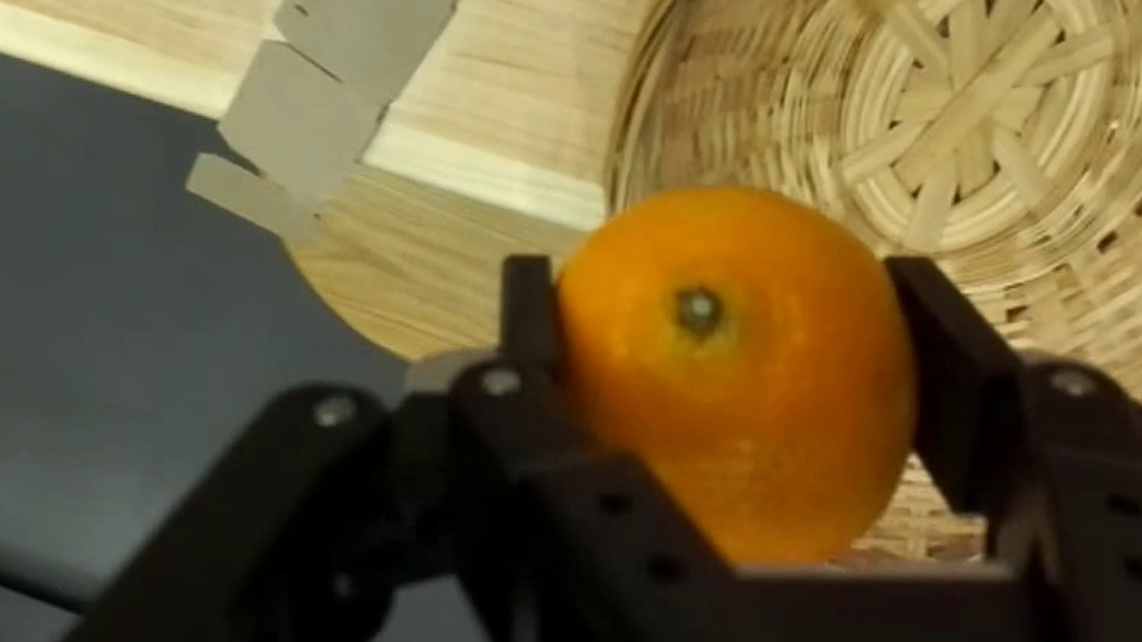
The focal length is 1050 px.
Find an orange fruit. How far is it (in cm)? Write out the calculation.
Position in the image: (737, 347)
Edge pixels: (605, 224), (892, 492)
Size in the image = √((892 - 605)² + (492 - 224)²) = 393 px
True size ≈ 5.5 cm
Distance from the camera = focal length · true size / size in the image = 1050 · 5.5 / 393 = 14.7 cm
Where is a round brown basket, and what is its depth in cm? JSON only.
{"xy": [1049, 22], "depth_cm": 26.8}
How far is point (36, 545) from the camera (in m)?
2.154
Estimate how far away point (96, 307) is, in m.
1.773
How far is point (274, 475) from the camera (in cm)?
10.3
